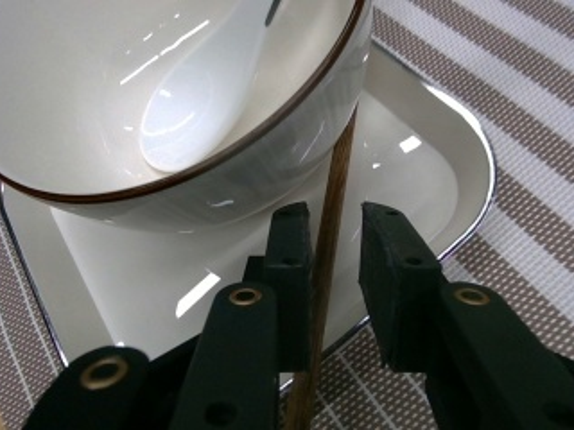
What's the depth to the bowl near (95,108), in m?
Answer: Looks like 0.136m.
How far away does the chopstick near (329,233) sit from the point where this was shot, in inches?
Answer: Close to 4.4in.
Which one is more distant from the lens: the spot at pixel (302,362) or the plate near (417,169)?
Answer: the plate near (417,169)
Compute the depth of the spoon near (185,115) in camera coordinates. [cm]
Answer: Around 14.2cm.
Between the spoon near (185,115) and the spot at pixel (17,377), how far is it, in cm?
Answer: Estimated: 12.0cm.
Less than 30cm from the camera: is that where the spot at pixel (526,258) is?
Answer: yes
